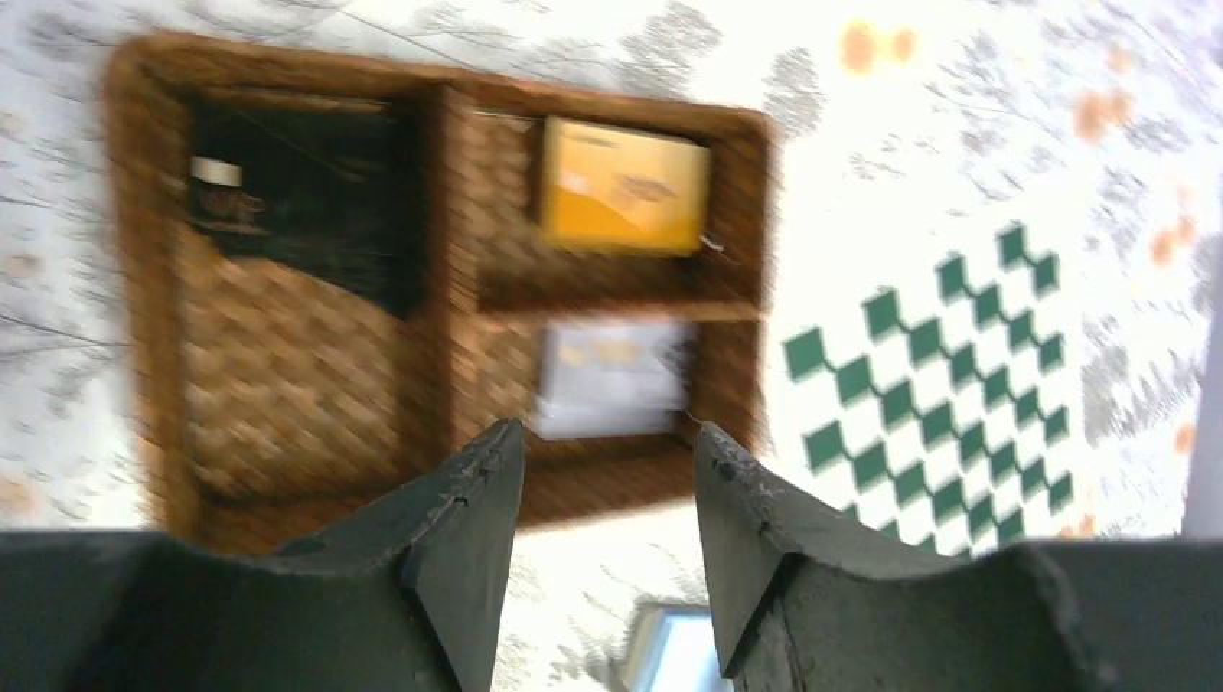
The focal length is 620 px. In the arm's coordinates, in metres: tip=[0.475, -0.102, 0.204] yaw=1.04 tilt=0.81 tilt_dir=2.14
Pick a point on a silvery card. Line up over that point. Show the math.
Silvery card: at (617, 364)
Spot straight below the gripper: (448, 331)
Offset right in the picture ≈ 0.090 m
Offset up in the picture ≈ -0.021 m
Picture right, in the arm's axes = (cos(yaw), sin(yaw)) = (cos(1.04), sin(1.04)) = (0.506, 0.862)
Picture up, in the arm's axes = (-sin(yaw), cos(yaw)) = (-0.862, 0.506)
Move = offset right * picture right + offset up * picture up = 0.090 * (0.506, 0.862) + (-0.021) * (-0.862, 0.506) = (0.064, 0.067) m
Goal = tip + move = (0.475, -0.102) + (0.064, 0.067) = (0.539, -0.035) m
Distance to move = sqrt(0.064^2 + 0.067^2) = 0.093 m
Already lined up (within 0.02 m)? 0.093 >= 0.02, so no
